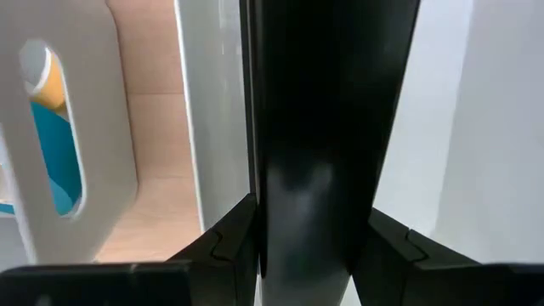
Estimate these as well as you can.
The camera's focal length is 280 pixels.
Input: At what distance from the camera does the spot at pixel column 367, row 280 appear? Give it in inches. Reply in plain English.
Output: I'd say 3.1 inches.
Input: What depth does the camera see the white bin at pixel column 476, row 127 at? Give it in inches. Reply in plain English.
Output: Estimated at 5.8 inches.
Input: Tell me the distance from the camera to the black stapler at pixel column 323, row 127. Give it in inches. Reply in plain English.
Output: 2.4 inches, roughly.
Input: ok so the spot at pixel column 289, row 224 and the spot at pixel column 218, row 80, which one is further away from the camera in this shot
Reply in plain English.
Output: The spot at pixel column 218, row 80, by depth.
